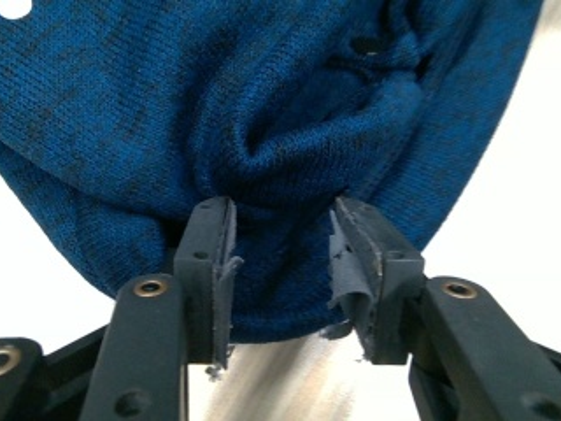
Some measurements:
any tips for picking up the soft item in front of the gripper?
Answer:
pinch a raised fold, then lift gently
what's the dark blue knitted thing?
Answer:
it looks like a crumpled piece of clothing or knit fabric.
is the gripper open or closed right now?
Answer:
it's open
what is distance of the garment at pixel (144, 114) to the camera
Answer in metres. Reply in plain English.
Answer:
Close to 0.092 meters.
